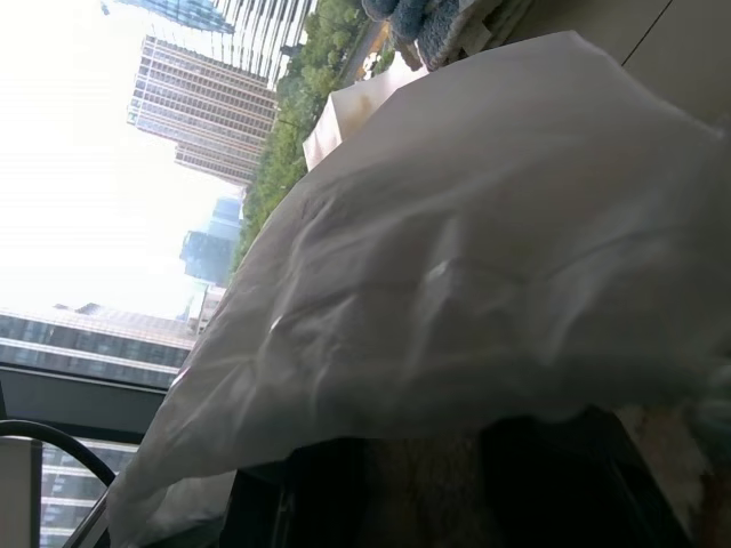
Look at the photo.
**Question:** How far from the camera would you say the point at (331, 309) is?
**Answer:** approximately 7.0 cm

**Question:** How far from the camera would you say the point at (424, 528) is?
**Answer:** approximately 6.9 cm

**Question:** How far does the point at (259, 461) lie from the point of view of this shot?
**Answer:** approximately 6.7 cm

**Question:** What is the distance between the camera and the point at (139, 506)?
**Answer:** approximately 7.7 cm

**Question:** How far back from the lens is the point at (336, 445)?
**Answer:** approximately 7.1 cm

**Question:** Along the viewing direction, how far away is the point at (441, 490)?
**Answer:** approximately 7.0 cm

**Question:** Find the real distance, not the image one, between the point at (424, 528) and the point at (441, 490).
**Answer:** approximately 0.6 cm

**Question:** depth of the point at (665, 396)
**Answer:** approximately 6.4 cm

